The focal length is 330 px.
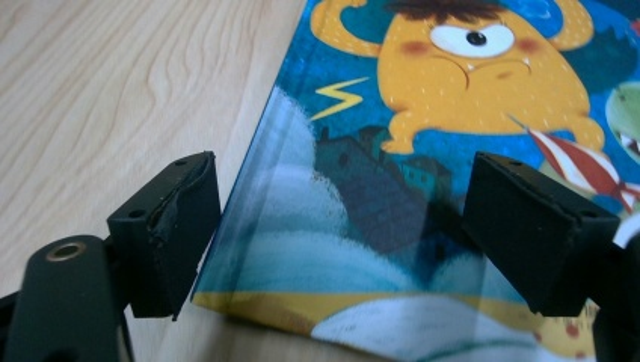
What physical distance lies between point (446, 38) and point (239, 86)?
0.279 feet

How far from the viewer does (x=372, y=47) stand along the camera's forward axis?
0.412 ft

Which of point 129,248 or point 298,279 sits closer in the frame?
point 129,248

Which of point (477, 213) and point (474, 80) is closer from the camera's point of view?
point (477, 213)

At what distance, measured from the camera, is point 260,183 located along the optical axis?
0.100 m

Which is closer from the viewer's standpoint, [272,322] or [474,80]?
[272,322]

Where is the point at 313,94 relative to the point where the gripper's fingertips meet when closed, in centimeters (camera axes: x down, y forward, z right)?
(-2.6, 0.7, -0.7)

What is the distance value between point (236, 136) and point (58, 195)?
6.2 centimetres

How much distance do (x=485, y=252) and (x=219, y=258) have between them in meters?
0.071

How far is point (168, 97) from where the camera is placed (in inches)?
4.99

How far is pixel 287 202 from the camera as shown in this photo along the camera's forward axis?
0.098 metres

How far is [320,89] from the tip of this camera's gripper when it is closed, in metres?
0.029

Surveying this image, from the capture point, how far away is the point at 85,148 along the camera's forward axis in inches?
4.55

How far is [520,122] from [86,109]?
15.8 cm

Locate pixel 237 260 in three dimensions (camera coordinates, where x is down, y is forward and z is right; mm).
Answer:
(22, 91, -23)

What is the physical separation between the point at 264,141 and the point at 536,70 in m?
0.108

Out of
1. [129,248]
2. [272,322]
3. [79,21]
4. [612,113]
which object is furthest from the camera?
[79,21]

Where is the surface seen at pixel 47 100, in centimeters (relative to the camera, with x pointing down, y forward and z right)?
(-3.1, 12.3, -10.3)

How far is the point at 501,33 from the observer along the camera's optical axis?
5.29 inches

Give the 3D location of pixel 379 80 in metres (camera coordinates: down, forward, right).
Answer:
(-0.036, 0.118, 0.021)

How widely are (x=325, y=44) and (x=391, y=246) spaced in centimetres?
8.0

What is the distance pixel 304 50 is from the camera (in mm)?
124

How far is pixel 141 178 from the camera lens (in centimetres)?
11.2

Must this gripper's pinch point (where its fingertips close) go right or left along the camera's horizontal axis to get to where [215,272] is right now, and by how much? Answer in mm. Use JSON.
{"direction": "left", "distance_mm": 34}

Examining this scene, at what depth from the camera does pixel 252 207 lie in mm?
97

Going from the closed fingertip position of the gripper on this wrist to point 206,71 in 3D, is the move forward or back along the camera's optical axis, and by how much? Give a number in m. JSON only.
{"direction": "forward", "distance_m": 0.025}

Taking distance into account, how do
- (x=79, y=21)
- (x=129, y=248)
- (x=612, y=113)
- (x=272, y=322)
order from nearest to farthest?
(x=129, y=248), (x=272, y=322), (x=612, y=113), (x=79, y=21)
